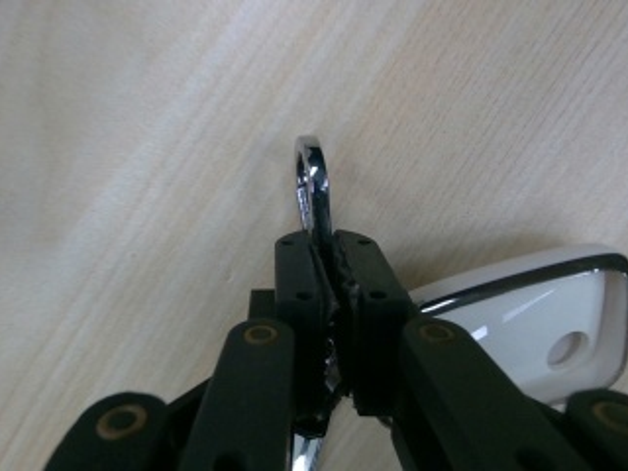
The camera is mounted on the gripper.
Question: If I'm looking through this camera, how far away is the white car key fob at pixel [550, 318] (cm)? Return JSON.
Answer: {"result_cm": 10.0}

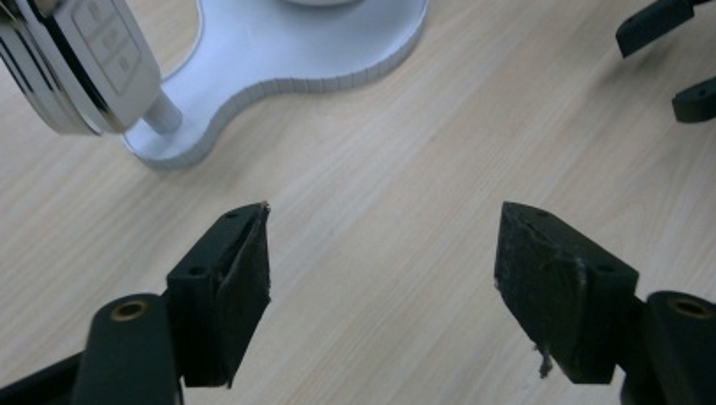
Question: If I'm looking through this camera, how far away is the key fob at pixel [95, 50] (cm)? Return JSON.
Answer: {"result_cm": 16.0}

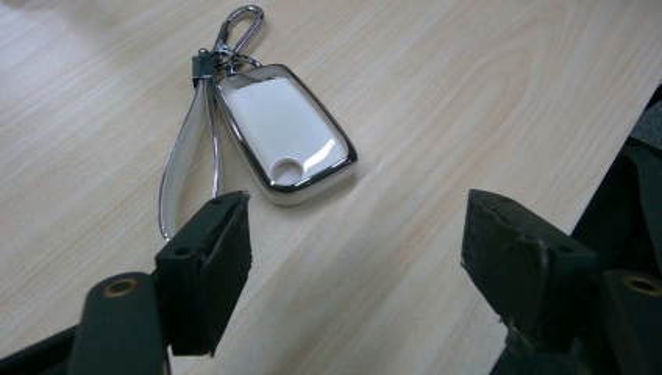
Question: If I'm looking through this camera, how far away is the glossy white key fob at pixel [284, 133] (cm)? Return JSON.
Answer: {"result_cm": 14.2}

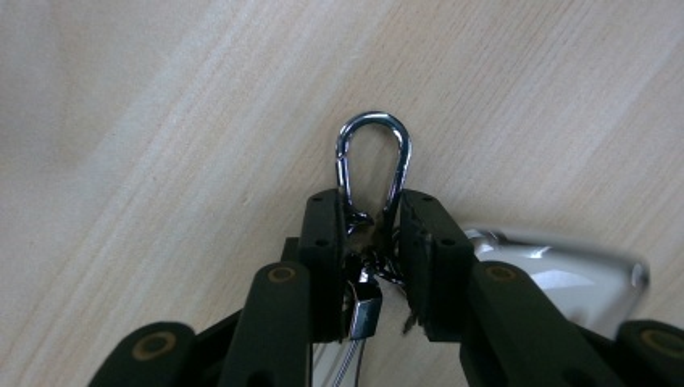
Question: If I'm looking through this camera, how far away is pixel [526, 141] (cm)? Return JSON.
Answer: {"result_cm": 11.3}

